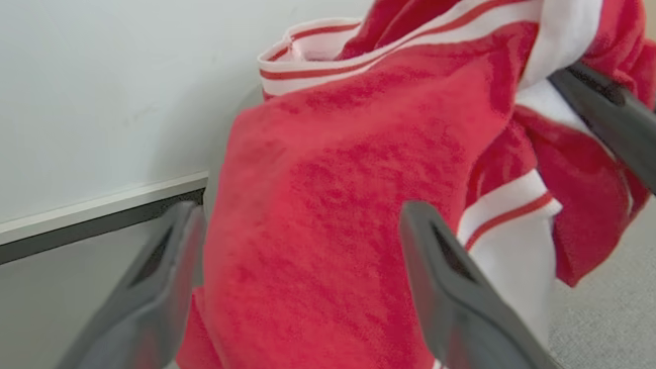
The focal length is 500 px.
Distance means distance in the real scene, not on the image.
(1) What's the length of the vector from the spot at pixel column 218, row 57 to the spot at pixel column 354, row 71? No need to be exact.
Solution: 54 cm
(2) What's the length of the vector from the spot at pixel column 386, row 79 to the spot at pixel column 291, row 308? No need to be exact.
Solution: 9 cm
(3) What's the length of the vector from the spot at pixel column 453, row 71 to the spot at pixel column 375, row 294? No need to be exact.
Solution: 8 cm
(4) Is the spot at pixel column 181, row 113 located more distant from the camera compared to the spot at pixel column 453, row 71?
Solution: Yes
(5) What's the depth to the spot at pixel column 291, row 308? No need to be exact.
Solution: 16 cm
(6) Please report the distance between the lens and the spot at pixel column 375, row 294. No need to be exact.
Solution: 16 cm
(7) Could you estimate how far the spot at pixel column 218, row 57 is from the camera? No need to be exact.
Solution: 68 cm
